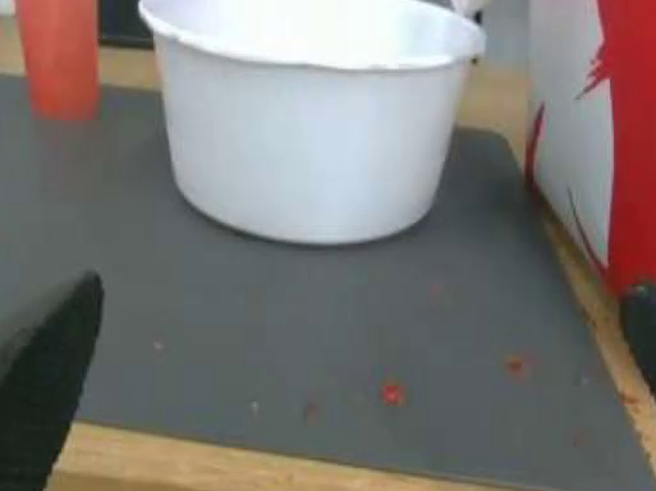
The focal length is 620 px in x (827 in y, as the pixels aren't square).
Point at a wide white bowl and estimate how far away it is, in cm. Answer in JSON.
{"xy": [313, 93], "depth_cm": 32.8}
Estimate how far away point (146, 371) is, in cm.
27.6
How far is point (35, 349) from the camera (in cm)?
8.9
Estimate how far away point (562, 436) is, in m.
0.257
